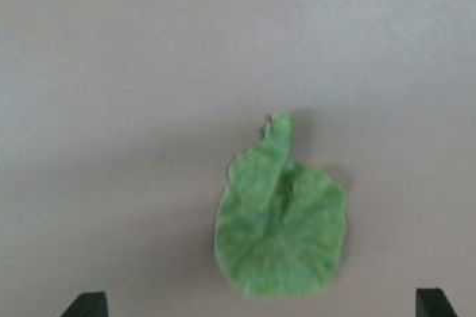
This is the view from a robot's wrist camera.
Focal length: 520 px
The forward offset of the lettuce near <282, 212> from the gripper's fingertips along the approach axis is 24.7 cm.
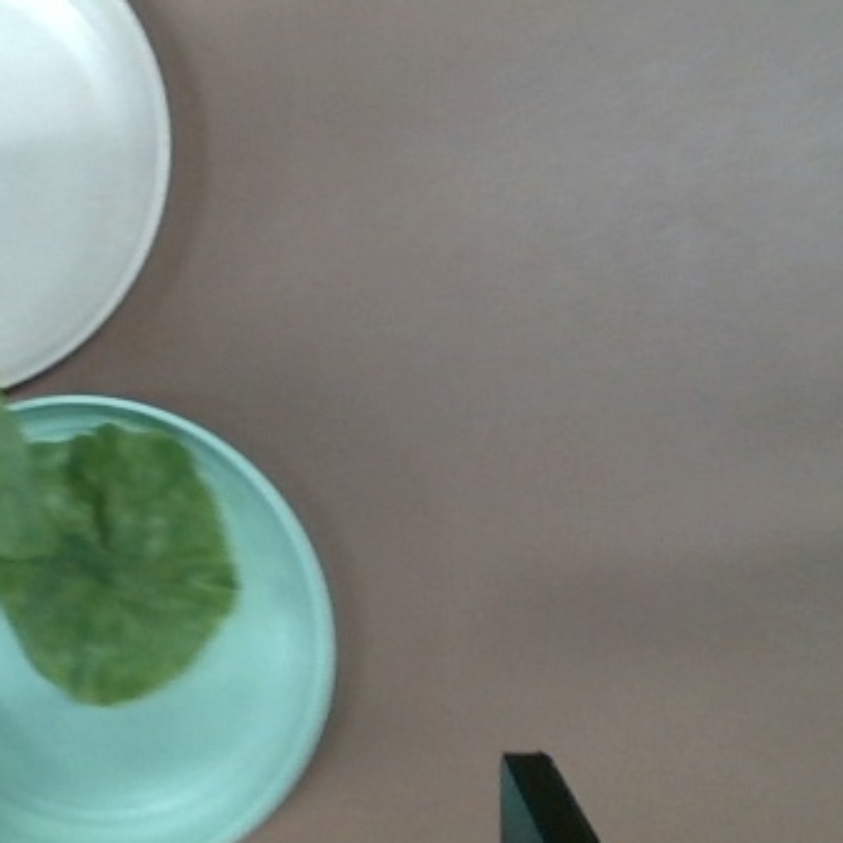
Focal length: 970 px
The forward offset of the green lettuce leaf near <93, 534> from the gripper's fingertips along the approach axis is 23.1 cm.
